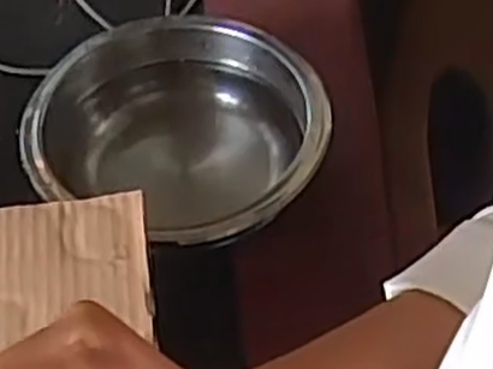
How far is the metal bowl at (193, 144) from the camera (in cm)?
71.4
